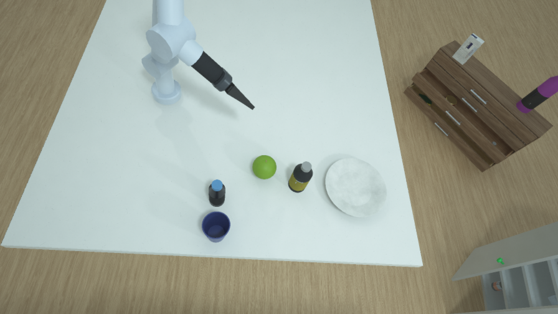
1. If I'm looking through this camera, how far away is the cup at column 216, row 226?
Approximately 943 millimeters.
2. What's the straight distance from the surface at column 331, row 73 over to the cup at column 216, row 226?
Approximately 789 millimeters.
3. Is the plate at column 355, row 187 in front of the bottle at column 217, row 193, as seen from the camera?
No.
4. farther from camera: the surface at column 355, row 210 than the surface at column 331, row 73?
No.
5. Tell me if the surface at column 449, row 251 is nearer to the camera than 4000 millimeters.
Yes.
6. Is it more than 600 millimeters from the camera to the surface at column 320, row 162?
Yes.
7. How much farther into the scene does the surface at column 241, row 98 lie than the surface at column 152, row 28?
Approximately 157 millimeters.
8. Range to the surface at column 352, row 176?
Approximately 1106 millimeters.
